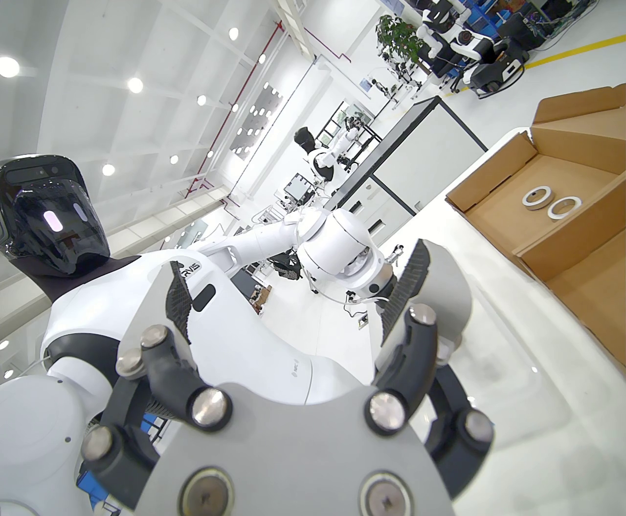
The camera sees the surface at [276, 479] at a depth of 46 mm.
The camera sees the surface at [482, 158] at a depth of 688 mm.
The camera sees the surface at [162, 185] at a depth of 5177 mm.
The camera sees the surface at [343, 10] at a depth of 4260 mm.
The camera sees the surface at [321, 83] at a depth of 5130 mm.
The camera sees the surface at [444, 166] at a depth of 962 mm.
